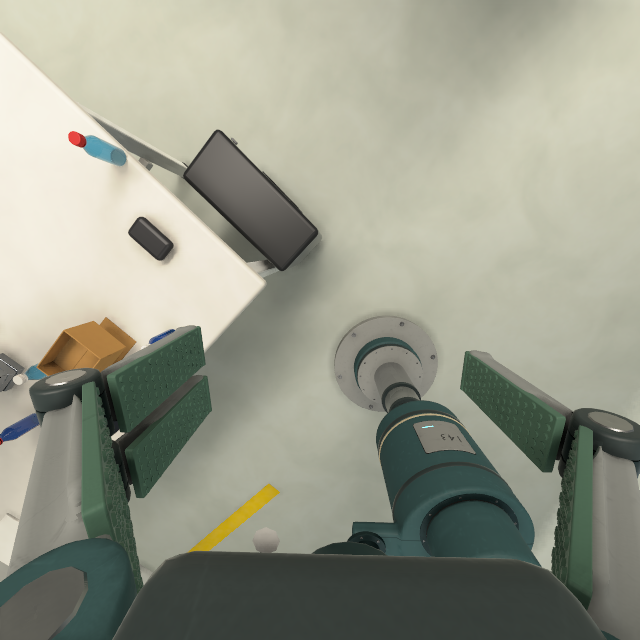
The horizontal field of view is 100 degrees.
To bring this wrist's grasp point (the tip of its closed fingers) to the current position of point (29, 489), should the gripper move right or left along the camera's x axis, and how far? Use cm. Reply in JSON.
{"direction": "left", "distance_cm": 7.5}

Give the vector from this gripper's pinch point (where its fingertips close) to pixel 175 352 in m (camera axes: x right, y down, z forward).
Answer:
(-0.084, -0.015, -0.031)

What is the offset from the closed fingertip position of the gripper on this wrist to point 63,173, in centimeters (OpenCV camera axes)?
(-60.6, -37.4, 45.1)

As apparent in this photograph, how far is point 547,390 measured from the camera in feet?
4.958

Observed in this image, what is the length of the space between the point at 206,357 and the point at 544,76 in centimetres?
208.0

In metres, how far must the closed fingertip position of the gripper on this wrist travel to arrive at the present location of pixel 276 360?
1.395

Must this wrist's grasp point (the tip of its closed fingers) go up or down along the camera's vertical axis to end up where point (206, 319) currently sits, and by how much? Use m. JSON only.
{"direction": "up", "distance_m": 0.034}

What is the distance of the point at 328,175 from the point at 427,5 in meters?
0.743

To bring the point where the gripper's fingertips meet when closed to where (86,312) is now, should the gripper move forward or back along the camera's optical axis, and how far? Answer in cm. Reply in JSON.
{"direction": "forward", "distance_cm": 53.8}

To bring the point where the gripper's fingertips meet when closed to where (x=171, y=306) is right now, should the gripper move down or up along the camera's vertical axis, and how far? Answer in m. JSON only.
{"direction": "up", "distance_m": 0.067}

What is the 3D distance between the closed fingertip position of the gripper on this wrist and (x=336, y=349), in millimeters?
1334

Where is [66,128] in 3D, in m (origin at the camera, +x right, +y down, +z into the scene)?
(-0.568, -0.429, 0.599)

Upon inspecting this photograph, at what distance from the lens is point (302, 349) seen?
150.5 centimetres

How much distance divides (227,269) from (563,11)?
1707 mm

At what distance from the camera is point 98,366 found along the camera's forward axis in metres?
0.635

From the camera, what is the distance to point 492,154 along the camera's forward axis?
1223mm

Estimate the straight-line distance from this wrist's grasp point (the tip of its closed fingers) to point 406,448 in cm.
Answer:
66.9

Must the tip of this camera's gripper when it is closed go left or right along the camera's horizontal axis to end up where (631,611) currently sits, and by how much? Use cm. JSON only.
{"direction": "right", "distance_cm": 5.3}

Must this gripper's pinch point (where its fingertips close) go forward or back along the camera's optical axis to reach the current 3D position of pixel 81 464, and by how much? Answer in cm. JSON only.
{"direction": "back", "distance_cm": 11.2}

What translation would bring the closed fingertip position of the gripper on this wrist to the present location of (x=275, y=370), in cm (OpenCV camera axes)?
(-26.5, 25.9, 137.3)
